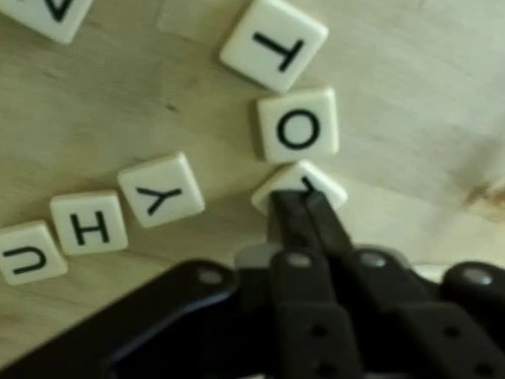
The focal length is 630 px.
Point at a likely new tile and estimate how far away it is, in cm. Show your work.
Pixel: (277, 36)
Endpoints: (251, 79), (296, 8)
Apparent size = √((296 − 251)² + (79 − 8)²) = 84 px
Real size ≈ 1.9 cm
Distance from the camera = focal length × real size / apparent size = 630 × 1.9 / 84 = 14.2 cm
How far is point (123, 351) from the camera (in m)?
0.098
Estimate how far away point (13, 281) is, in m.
0.185
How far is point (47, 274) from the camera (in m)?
0.183
